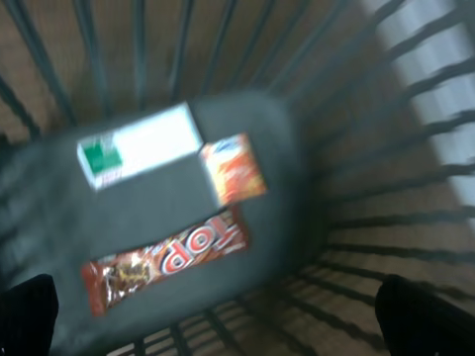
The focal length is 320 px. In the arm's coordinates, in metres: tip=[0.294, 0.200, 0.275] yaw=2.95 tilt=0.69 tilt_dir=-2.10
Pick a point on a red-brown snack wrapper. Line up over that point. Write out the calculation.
Red-brown snack wrapper: pixel (121, 273)
Spot straight below the gripper: (153, 253)
Gap right in the picture: about -0.033 m
Gap up in the picture: about -0.021 m
Picture right, in the arm's axes = (cos(yaw), sin(yaw)) = (cos(2.95), sin(2.95)) = (-0.982, 0.190)
Picture up, in the arm's axes = (-sin(yaw), cos(yaw)) = (-0.190, -0.982)
Move = gap right * picture right + gap up * picture up = -0.033 * (-0.982, 0.190) + (-0.021) * (-0.190, -0.982) = (0.036, 0.014) m
Target = tip + move = (0.294, 0.200) + (0.036, 0.014) = (0.330, 0.214) m
Distance to move = sqrt(0.036^2 + 0.014^2) = 0.039 m
Lined up before moving (within 0.02 m)? 0.039 >= 0.02, so no
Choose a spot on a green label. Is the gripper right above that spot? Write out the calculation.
Green label: pixel (101, 152)
Spot straight below the gripper: (153, 253)
Gap right in the picture: about -0.061 m
Gap up in the picture: about 0.104 m
Picture right, in the arm's axes = (cos(yaw), sin(yaw)) = (cos(2.95), sin(2.95)) = (-0.982, 0.190)
Picture up, in the arm's axes = (-sin(yaw), cos(yaw)) = (-0.190, -0.982)
Move = gap right * picture right + gap up * picture up = -0.061 * (-0.982, 0.190) + 0.104 * (-0.190, -0.982) = (0.040, -0.114) m
Target = tip + move = (0.294, 0.200) + (0.040, -0.114) = (0.334, 0.086) m
Distance to move = sqrt(0.040^2 + (-0.114)^2) = 0.121 m
Lined up (within 0.02 m)? 0.121 >= 0.02, so no
